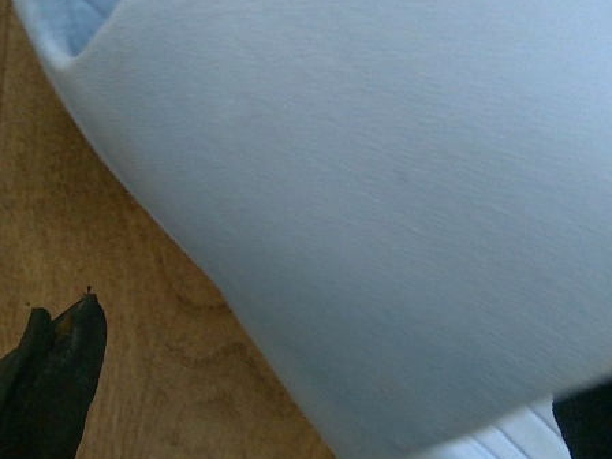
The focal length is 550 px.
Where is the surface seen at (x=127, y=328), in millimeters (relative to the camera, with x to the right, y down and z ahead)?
(-49, 27, 147)

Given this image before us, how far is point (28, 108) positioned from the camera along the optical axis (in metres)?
0.121

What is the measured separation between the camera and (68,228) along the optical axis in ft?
0.442

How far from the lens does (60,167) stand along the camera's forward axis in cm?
12.7

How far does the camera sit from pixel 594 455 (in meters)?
0.088

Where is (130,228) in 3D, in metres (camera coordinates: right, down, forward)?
(-0.044, 0.000, 0.134)

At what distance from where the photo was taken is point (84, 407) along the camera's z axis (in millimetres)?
89

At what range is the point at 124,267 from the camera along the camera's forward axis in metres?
0.139

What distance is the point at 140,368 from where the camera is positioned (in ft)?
0.502

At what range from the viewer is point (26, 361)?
74 millimetres

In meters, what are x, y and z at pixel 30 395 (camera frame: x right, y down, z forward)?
(-0.037, 0.022, 0.073)

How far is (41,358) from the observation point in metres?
0.077

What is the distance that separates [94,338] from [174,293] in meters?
0.048
